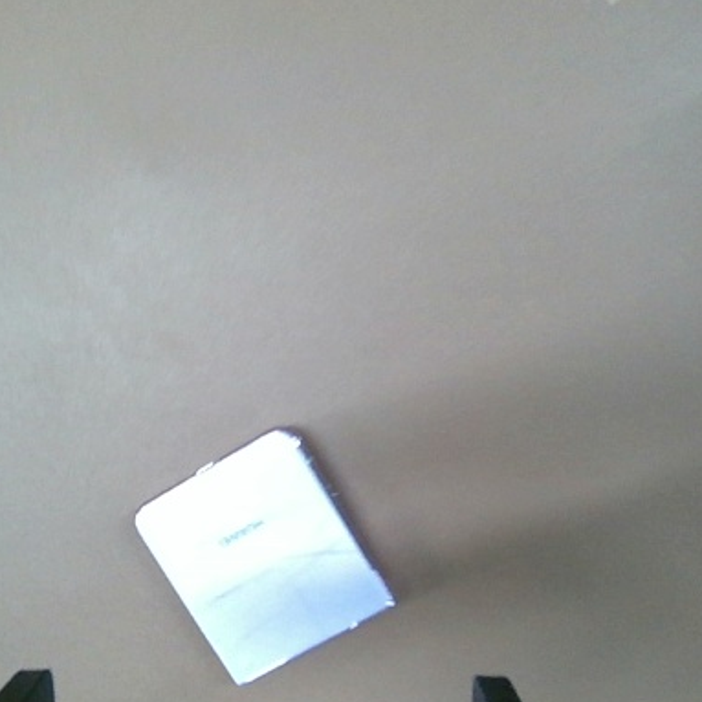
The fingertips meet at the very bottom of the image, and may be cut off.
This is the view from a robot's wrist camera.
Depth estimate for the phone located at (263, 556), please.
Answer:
11.2 inches
